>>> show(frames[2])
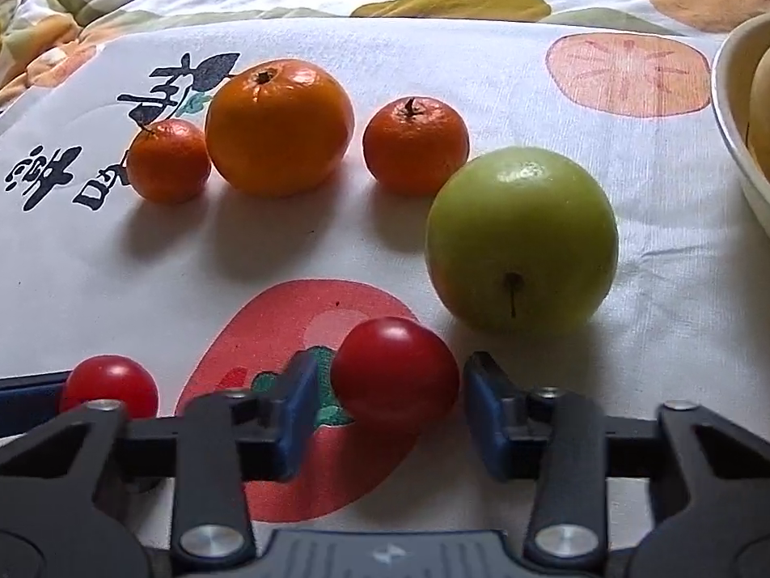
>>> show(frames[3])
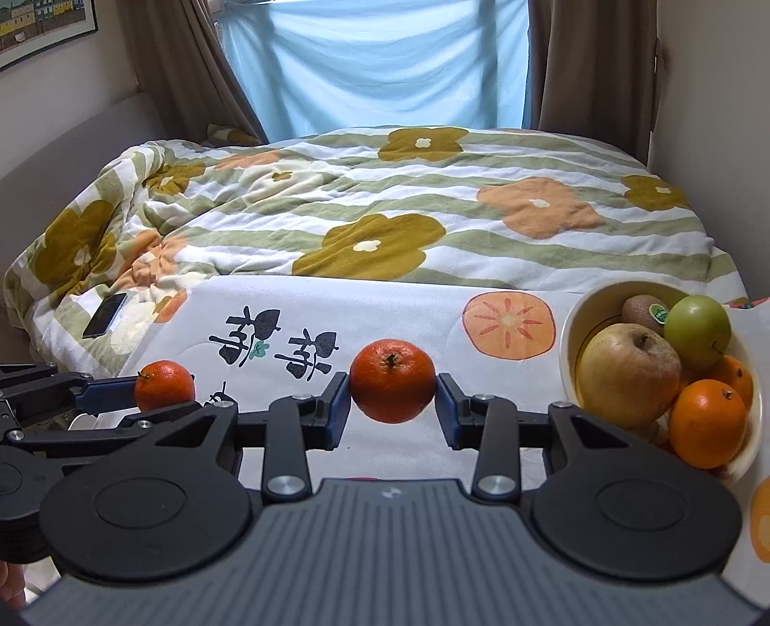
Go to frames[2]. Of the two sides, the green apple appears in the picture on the right.
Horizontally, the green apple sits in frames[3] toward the right.
